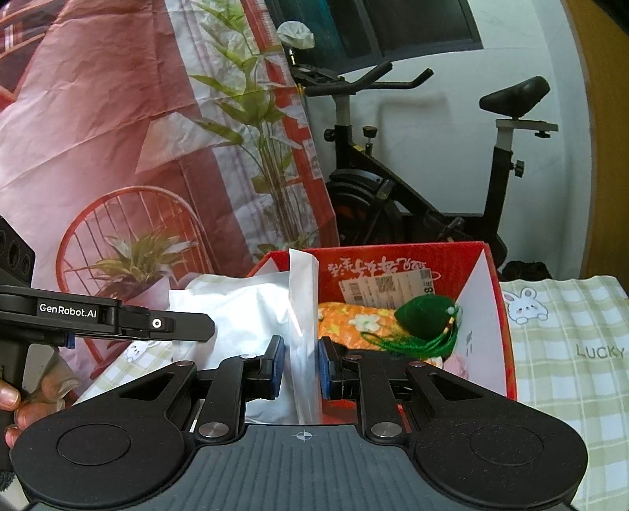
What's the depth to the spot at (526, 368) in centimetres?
26.5 cm.

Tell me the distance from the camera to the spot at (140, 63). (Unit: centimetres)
51.7 cm.

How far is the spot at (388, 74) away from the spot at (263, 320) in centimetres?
127.5 cm.

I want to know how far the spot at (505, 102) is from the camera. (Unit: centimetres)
55.3 cm.

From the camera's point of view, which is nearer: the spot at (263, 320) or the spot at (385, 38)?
The spot at (263, 320).

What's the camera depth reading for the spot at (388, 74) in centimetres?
99.9 cm.

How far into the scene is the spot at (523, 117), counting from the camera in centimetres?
64.3 cm.

